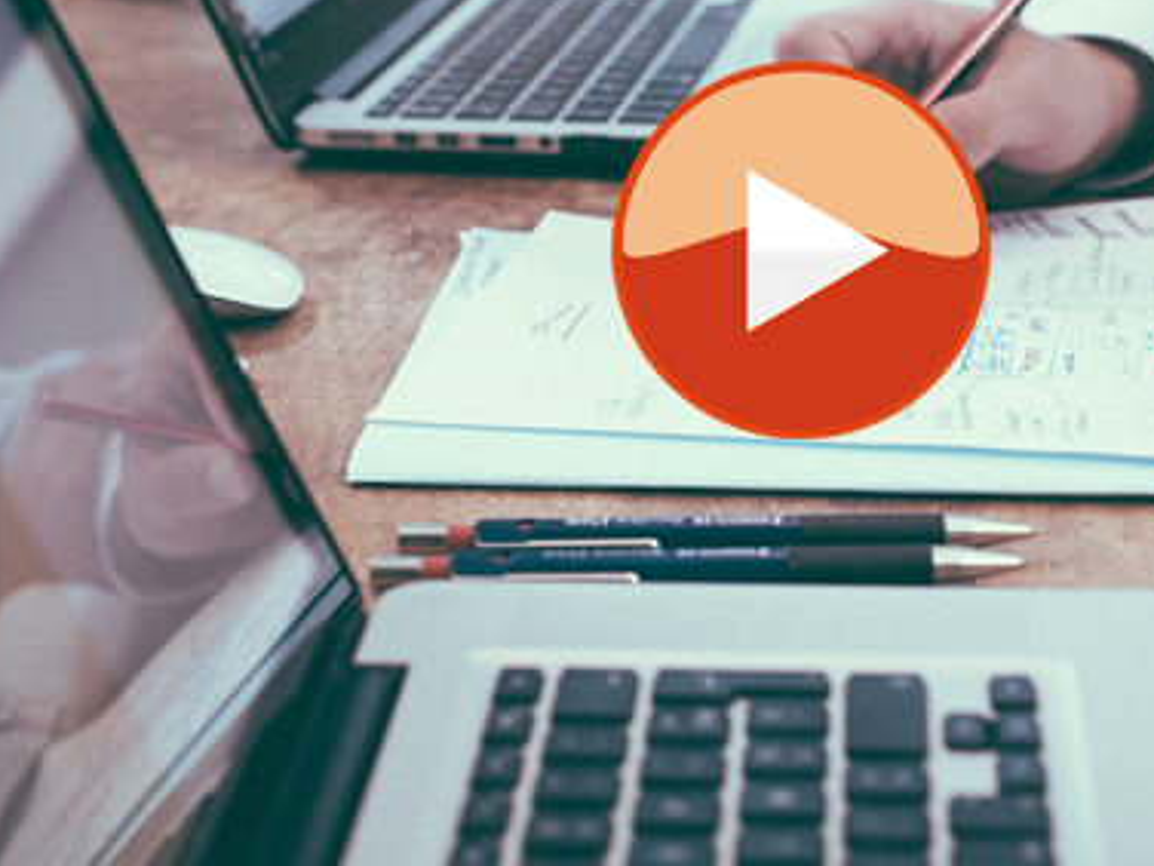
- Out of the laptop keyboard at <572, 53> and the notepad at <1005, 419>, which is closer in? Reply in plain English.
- I'd say the notepad.
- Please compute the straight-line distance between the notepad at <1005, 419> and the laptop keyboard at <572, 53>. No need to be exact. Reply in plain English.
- It's about 10 in.
